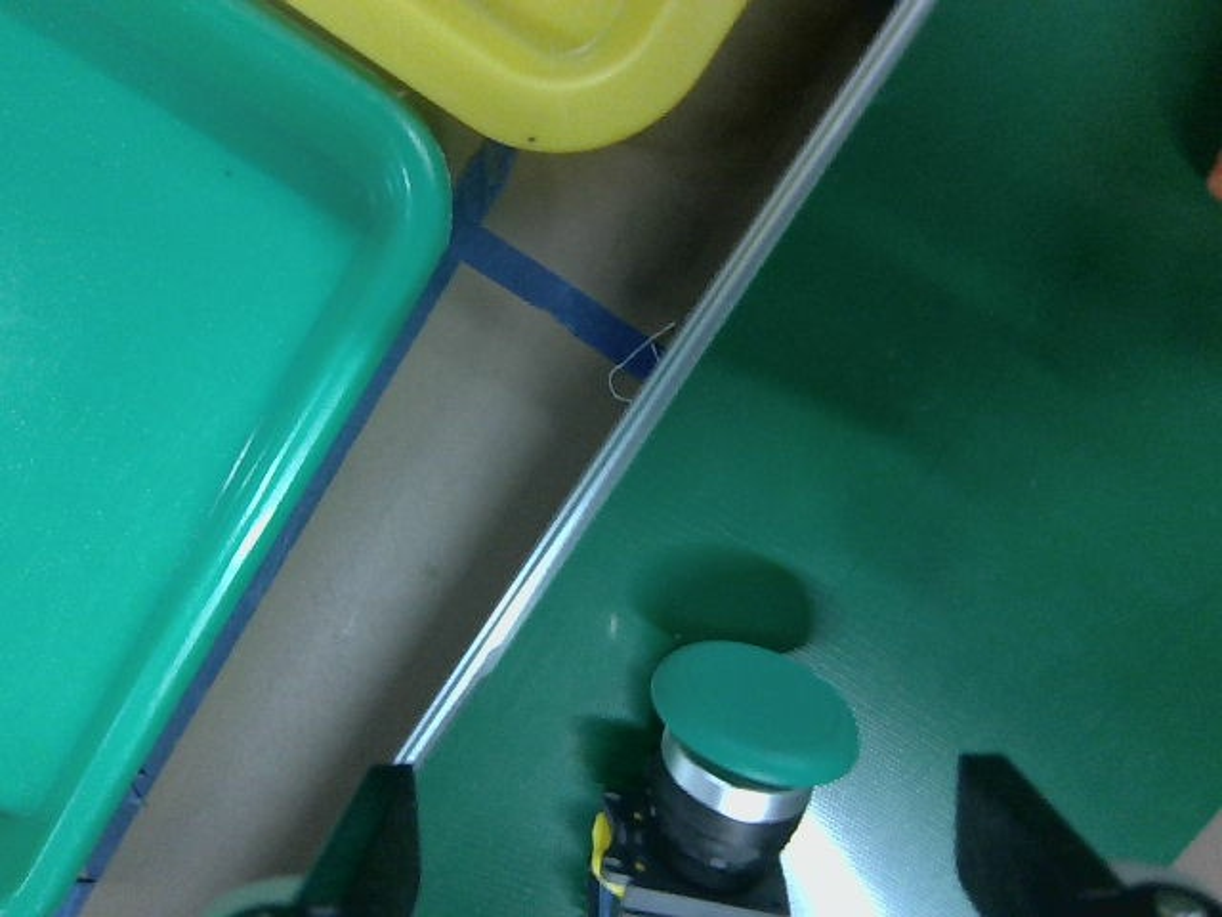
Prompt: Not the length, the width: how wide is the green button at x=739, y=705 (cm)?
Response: 2.6

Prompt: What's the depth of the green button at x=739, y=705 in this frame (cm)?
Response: 17.3

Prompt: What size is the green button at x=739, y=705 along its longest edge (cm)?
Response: 4.1

